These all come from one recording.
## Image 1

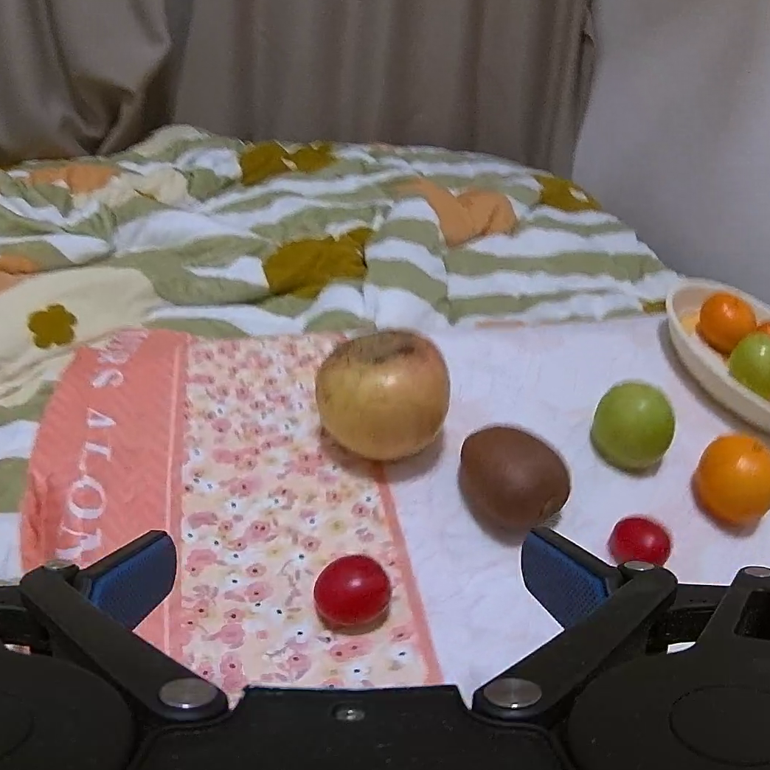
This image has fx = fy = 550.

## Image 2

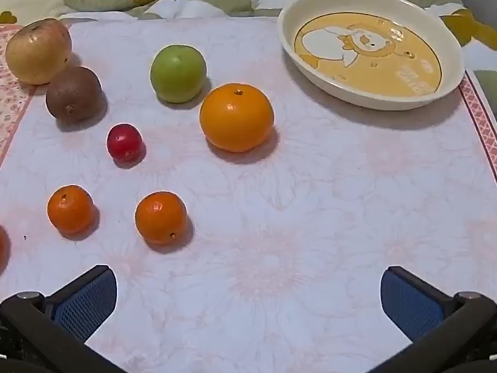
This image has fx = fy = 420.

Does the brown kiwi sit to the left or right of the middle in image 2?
Left
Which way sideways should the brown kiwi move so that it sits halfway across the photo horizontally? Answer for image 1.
Left
